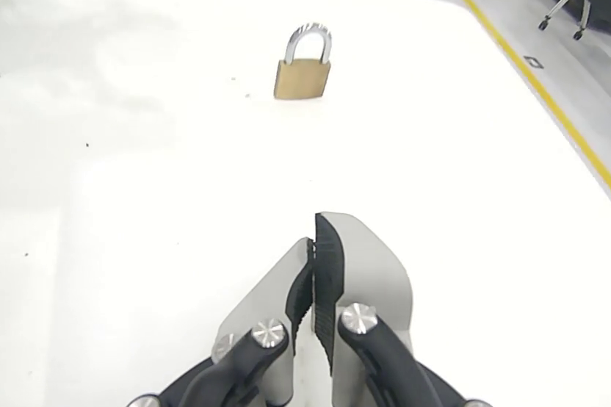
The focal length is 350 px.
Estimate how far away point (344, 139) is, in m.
0.290
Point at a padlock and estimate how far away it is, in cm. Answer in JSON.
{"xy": [301, 79], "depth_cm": 29.4}
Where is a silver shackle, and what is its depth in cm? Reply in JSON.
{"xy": [317, 28], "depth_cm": 26.6}
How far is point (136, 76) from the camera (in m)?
0.284
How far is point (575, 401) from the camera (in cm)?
20.9
